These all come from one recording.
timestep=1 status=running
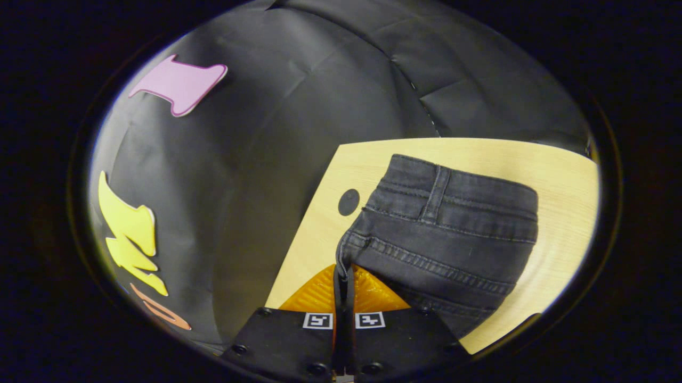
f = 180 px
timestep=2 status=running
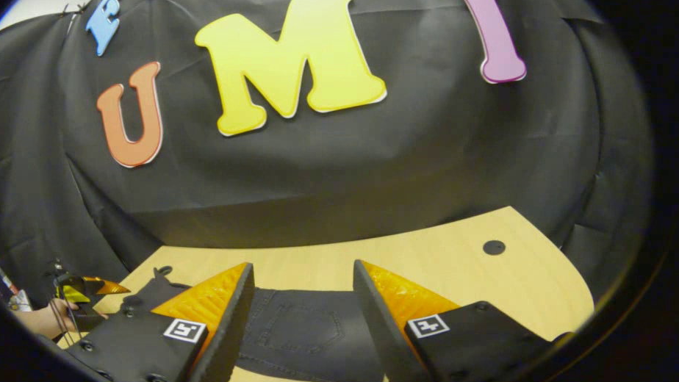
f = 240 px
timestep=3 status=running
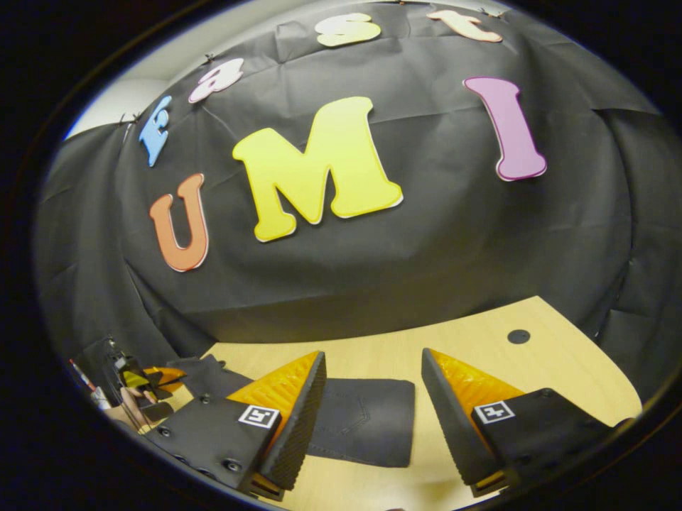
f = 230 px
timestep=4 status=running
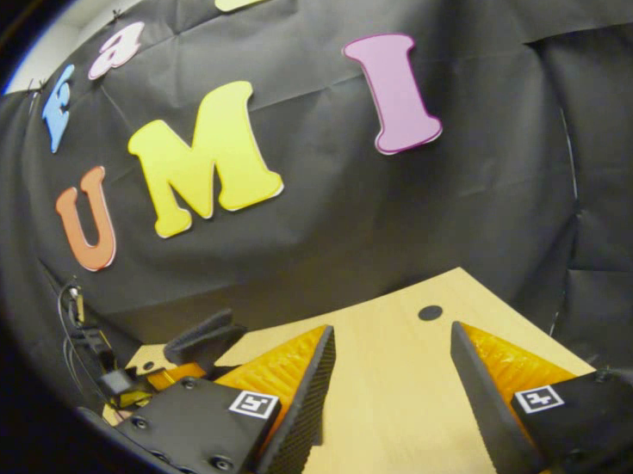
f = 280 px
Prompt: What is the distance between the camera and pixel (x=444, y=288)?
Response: 0.589 metres

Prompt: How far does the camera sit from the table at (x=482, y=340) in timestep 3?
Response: 0.405 metres

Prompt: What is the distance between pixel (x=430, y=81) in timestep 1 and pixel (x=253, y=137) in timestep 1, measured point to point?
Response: 0.591 metres

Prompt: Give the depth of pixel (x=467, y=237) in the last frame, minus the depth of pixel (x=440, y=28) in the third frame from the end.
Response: 0.278 metres

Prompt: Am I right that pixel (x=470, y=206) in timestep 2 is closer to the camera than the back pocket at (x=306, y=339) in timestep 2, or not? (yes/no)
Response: No

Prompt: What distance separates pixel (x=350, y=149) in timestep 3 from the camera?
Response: 0.442 metres

